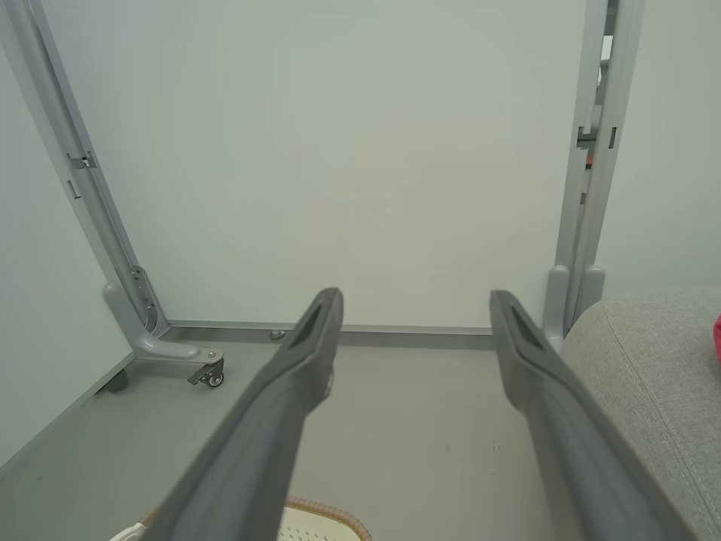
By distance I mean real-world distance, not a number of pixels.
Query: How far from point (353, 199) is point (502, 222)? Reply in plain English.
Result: The distance separating point (502, 222) and point (353, 199) is roughly 27.7 centimetres.
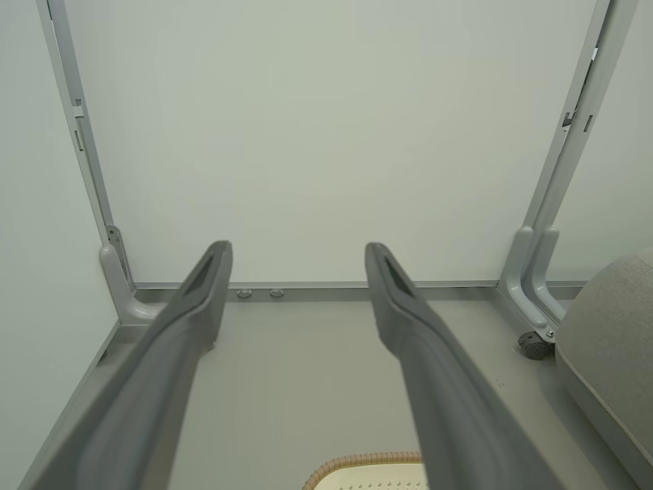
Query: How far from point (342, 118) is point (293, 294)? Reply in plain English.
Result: The distance separating point (293, 294) and point (342, 118) is roughly 44.6 centimetres.
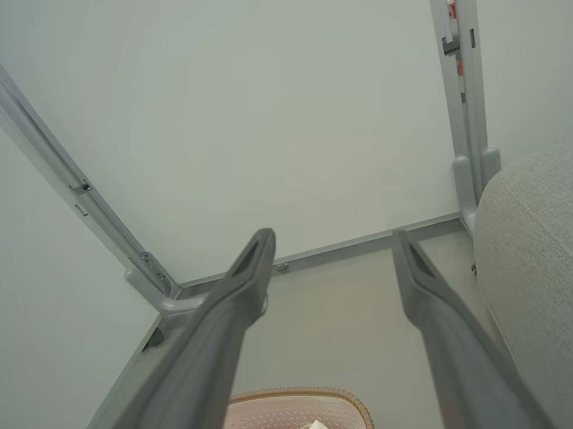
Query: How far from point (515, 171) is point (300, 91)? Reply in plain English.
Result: The distance separating point (300, 91) and point (515, 171) is roughly 43.1 centimetres.
